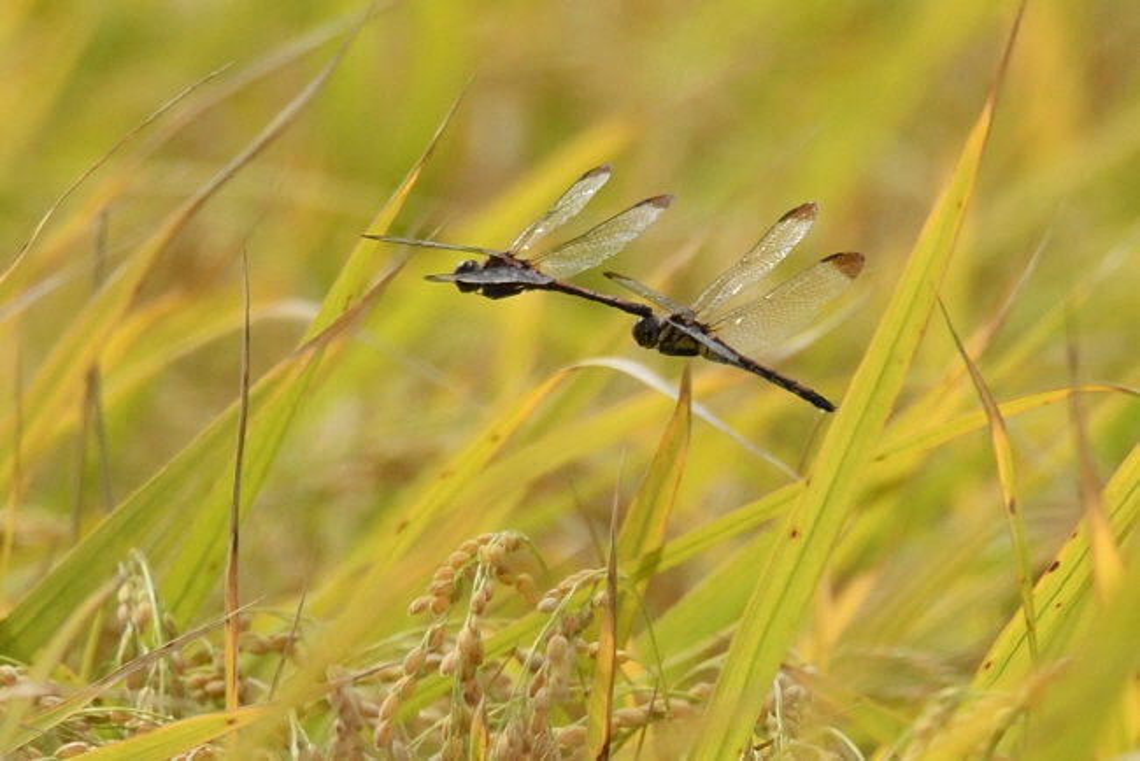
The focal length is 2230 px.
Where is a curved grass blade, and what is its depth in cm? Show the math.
Position in the image: (397, 549)
Edges: (246, 756), (562, 370)
Size in pixels = √((562 − 246)² + (756 − 370)²) = 499 px
Actual size ≈ 9.0 cm
Distance = focal length × actual size ÷ size in pixels = 2230 × 9.0 ÷ 499 = 40.2 cm
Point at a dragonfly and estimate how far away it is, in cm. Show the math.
Position in the image: (558, 256)
Edges: (428, 277), (667, 207)
Size in pixels = √((667 − 428)² + (277 − 207)²) = 249 px
Actual size ≈ 4.8 cm
Distance = focal length × actual size ÷ size in pixels = 2230 × 4.8 ÷ 249 = 43.0 cm
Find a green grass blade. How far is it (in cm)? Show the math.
Position in the image: (835, 469)
Edges: (709, 758), (1014, 27)
Size in pixels = √((1014 − 709)² + (758 − 27)²) = 792 px
Actual size ≈ 12.6 cm
Distance = focal length × actual size ÷ size in pixels = 2230 × 12.6 ÷ 792 = 35.5 cm
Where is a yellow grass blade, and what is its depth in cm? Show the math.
Position in the image: (1005, 484)
Edges: (939, 302), (1033, 660)
Size in pixels = √((1033 − 939)² + (660 − 302)²) = 370 px
Actual size ≈ 6.0 cm
Distance = focal length × actual size ÷ size in pixels = 2230 × 6.0 ÷ 370 = 36.2 cm
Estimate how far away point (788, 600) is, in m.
0.353
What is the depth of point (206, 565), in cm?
41.3
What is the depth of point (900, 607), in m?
0.450
